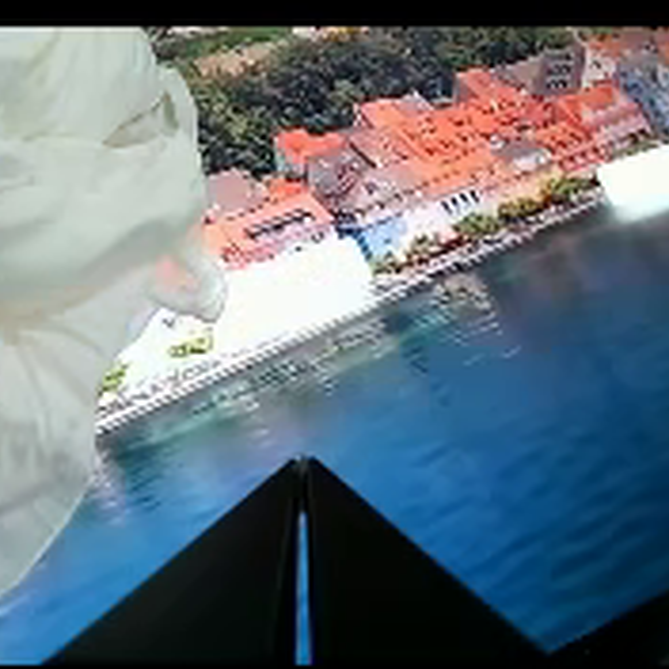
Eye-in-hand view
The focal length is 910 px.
Operator: Let me know the depth of point (51, 332). (in mm)
Robot: 563 mm
Operator: Is point (112, 222) more remote from the camera than point (241, 184)? (Y/N)
Robot: N
Operator: How much distance separates the camera from point (195, 142), in mm?
Robot: 644 mm
Operator: Let me know the depth of point (153, 393). (in mm)
Robot: 588 mm
Operator: Compare the depth of point (85, 115) and point (560, 81). Which is farther?
Robot: Point (560, 81)
Operator: Q: distance between point (85, 115) and point (560, 81), in mm?
Robot: 402 mm
